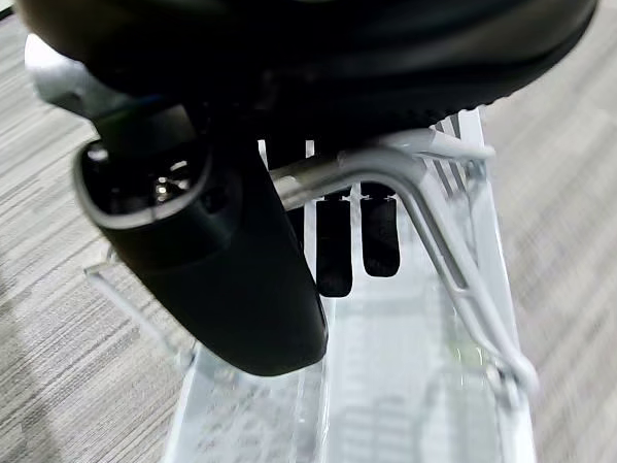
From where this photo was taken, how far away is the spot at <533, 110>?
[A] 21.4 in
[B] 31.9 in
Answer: [B] 31.9 in
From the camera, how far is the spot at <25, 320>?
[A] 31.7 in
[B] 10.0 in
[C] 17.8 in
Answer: [A] 31.7 in
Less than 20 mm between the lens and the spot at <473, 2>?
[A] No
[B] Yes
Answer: [A] No
